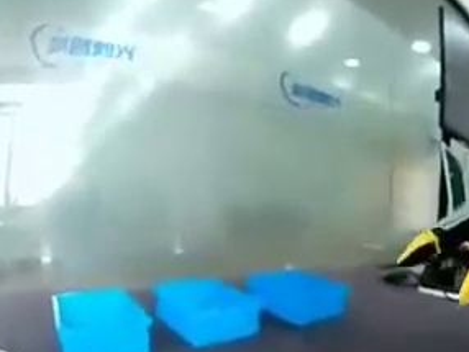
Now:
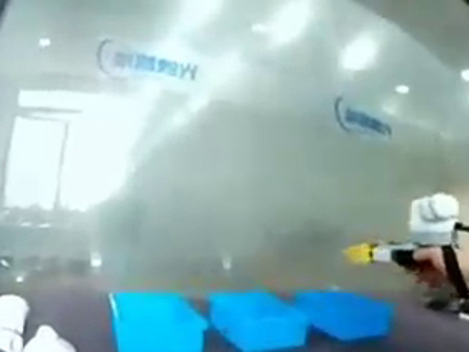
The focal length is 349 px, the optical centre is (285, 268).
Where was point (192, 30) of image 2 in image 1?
[140, 11]
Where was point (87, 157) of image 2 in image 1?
[26, 151]
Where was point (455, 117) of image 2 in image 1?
[406, 88]
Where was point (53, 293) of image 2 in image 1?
[1, 297]
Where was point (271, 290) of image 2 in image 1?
[223, 275]
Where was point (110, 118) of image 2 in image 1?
[48, 108]
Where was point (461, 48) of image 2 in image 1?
[412, 19]
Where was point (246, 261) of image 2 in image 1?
[197, 245]
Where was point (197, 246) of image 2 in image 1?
[144, 235]
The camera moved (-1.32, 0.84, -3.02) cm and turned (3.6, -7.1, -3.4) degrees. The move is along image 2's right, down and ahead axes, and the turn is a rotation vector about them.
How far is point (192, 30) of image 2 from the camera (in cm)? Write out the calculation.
Match in image 1: (140, 11)
Lens distortion: too large to triangulate
Estimated depth: about 66.4 cm
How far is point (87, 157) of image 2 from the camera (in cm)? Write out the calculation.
Match in image 1: (26, 151)
Lens distortion: too large to triangulate
Estimated depth: about 61.6 cm
